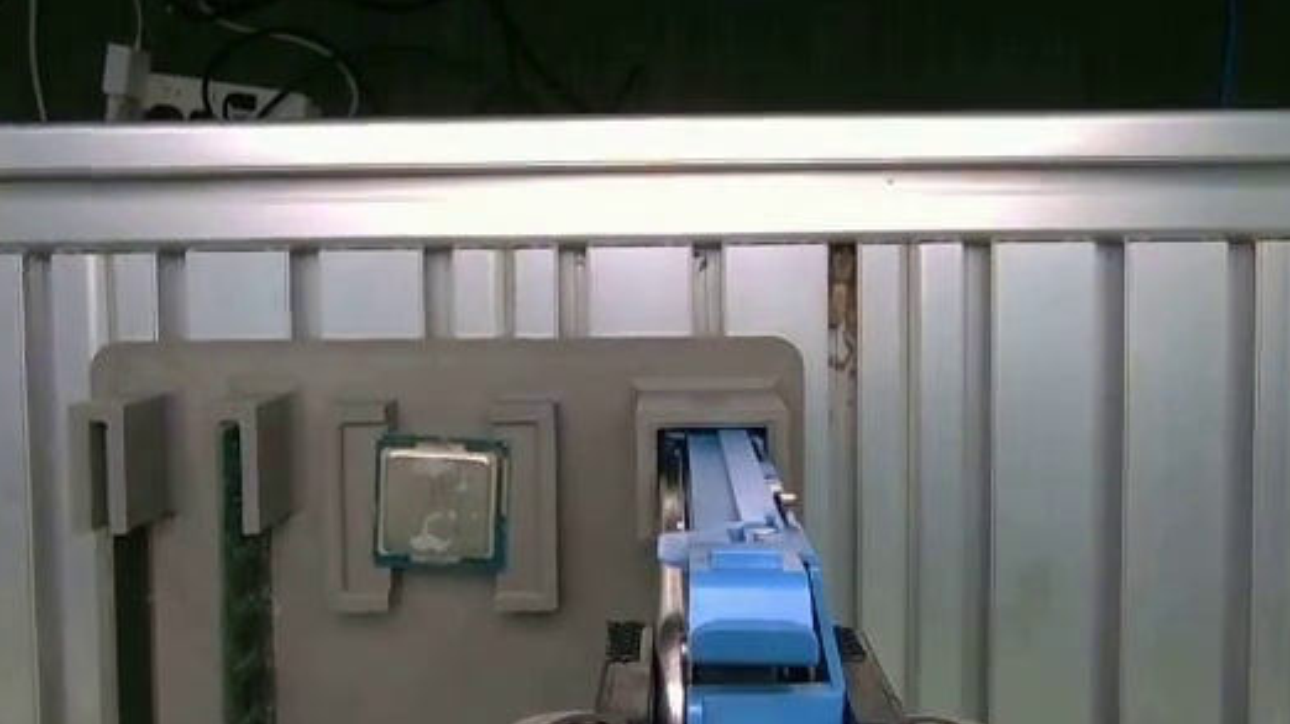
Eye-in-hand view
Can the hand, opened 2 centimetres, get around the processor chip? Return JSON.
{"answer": false}
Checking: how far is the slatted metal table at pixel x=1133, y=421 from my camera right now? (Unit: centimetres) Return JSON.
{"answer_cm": 29.4}
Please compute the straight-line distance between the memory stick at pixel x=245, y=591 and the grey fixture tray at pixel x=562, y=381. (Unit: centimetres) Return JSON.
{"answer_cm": 10.4}
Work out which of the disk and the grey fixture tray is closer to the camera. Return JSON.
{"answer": "disk"}
